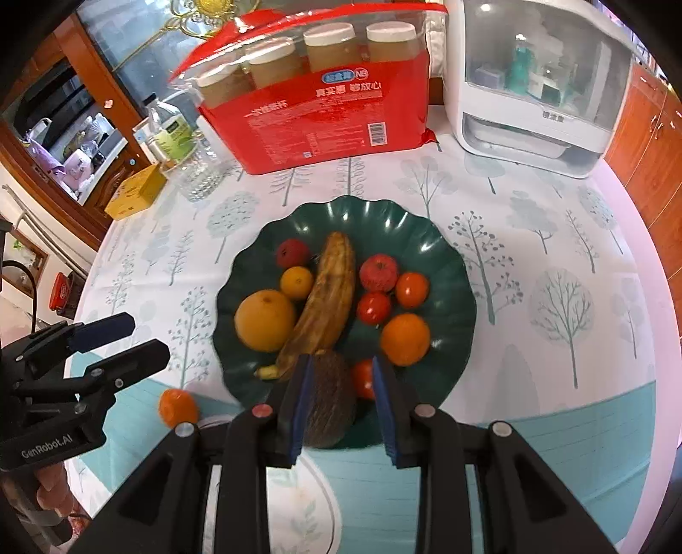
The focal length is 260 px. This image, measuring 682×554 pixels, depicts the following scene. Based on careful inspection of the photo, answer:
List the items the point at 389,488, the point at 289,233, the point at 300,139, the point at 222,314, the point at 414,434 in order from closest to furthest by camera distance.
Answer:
the point at 414,434 < the point at 389,488 < the point at 222,314 < the point at 289,233 < the point at 300,139

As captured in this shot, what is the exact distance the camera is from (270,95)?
0.224 meters

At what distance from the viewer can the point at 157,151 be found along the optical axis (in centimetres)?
40.9

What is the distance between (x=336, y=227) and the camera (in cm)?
27.0

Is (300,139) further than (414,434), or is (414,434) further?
(300,139)

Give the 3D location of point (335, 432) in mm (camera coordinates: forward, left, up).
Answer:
(154, 4, -92)

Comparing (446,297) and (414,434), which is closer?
(414,434)

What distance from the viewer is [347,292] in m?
0.216

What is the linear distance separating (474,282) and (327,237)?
0.489ft

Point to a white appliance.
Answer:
(533,85)

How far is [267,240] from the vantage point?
273 millimetres

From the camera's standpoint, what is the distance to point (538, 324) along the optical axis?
0.197m

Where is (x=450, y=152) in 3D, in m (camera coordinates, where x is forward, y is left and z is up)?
(0.308, -0.154, 0.200)

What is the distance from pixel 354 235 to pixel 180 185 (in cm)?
32.1

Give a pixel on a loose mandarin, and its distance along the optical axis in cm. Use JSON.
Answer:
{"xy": [178, 407], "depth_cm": 20.1}

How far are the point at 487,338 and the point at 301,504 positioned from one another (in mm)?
227

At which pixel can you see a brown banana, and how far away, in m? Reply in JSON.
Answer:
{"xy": [325, 298], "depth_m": 0.207}

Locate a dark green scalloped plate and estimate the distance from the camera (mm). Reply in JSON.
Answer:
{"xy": [452, 272], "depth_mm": 214}

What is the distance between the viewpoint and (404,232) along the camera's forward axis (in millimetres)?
246

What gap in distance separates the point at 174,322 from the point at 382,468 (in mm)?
291

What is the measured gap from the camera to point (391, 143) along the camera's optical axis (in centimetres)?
31.1

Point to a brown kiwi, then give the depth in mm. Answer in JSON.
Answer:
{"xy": [330, 400], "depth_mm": 155}
